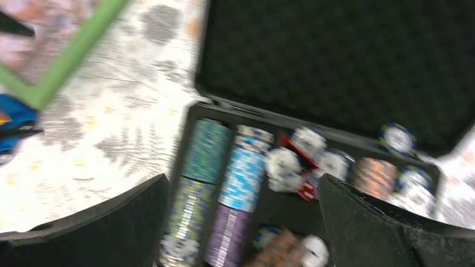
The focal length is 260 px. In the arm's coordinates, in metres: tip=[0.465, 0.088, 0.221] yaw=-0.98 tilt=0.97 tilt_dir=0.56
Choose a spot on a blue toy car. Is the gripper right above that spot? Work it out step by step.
Blue toy car: at (6, 109)
Spot straight below the gripper: (238, 175)
Gap right in the image ≈ -0.298 m
Gap up in the image ≈ 0.083 m
Image right, in the arm's axes = (cos(yaw), sin(yaw)) = (cos(-0.98), sin(-0.98)) = (0.557, -0.830)
Image up, in the arm's axes = (-sin(yaw), cos(yaw)) = (0.830, 0.557)
Move = gap right × image right + gap up × image up = -0.298 × (0.557, -0.830) + 0.083 × (0.830, 0.557) = (-0.097, 0.294) m
Goal = tip + move = (0.465, 0.088) + (-0.097, 0.294) = (0.368, 0.382) m
Distance to move = √((-0.097)² + 0.294²) = 0.310 m
Lined up (within 0.02 m)? 0.310 ≥ 0.02, so no
